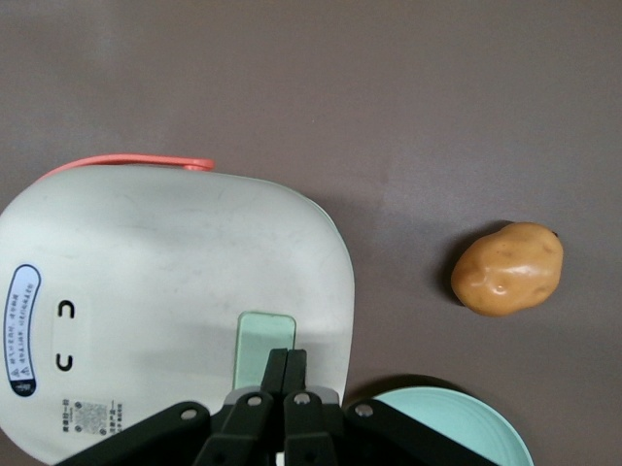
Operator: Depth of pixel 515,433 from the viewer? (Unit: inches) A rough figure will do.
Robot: 13 in.
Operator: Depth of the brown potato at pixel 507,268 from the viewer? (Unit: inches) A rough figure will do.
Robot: 11 in.
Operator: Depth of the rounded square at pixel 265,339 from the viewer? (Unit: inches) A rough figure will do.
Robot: 7 in.
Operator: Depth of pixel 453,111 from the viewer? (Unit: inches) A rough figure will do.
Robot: 13 in.
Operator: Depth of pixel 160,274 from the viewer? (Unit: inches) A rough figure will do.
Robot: 7 in.
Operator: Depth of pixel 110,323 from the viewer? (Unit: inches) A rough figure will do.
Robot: 7 in.
